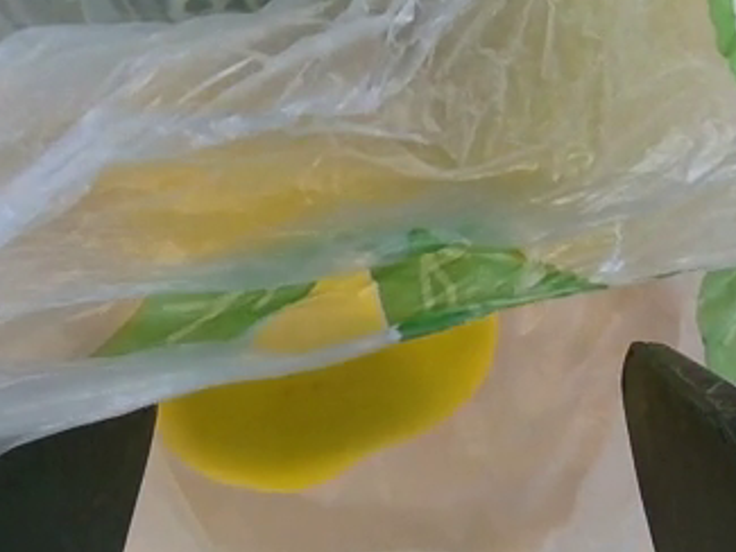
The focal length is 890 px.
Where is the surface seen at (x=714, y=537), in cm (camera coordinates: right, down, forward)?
(4.2, 3.2, 10.6)

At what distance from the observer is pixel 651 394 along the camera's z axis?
13.5 centimetres

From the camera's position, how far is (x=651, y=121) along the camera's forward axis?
0.12 m

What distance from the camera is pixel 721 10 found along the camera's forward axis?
116mm

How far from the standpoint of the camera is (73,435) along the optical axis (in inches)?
4.72

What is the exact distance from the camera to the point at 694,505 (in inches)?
4.49

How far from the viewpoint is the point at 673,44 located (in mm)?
117

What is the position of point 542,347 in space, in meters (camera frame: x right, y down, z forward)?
(0.040, 0.016, 0.202)

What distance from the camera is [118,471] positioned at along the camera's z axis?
137mm

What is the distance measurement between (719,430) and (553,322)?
9.9 cm

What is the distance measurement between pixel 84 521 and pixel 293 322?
0.04 meters

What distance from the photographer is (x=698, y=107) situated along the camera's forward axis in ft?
0.39
